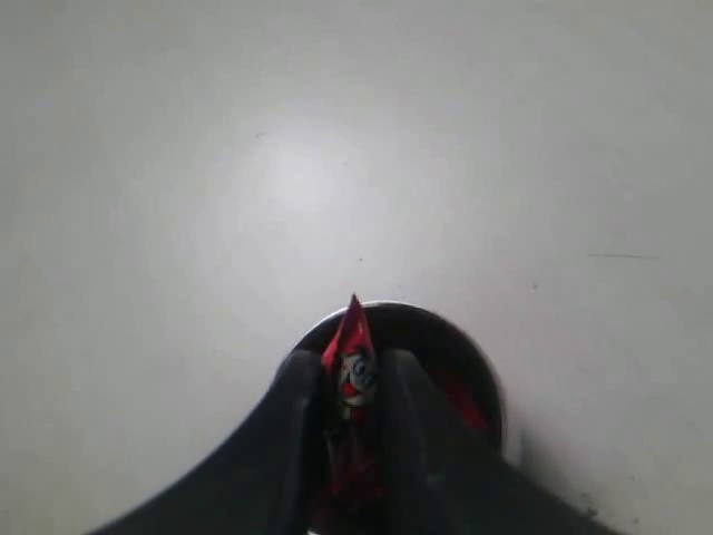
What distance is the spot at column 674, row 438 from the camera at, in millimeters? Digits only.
194
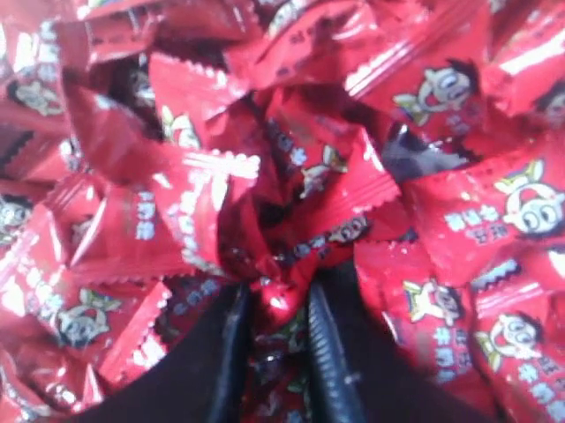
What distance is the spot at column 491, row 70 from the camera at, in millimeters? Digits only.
84
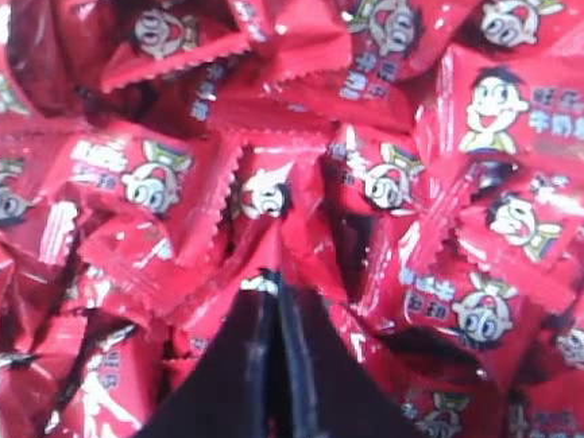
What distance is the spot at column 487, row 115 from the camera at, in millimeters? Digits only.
123
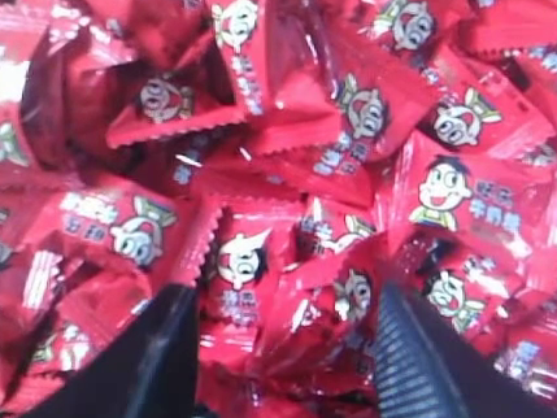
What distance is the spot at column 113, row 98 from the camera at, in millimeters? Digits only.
141
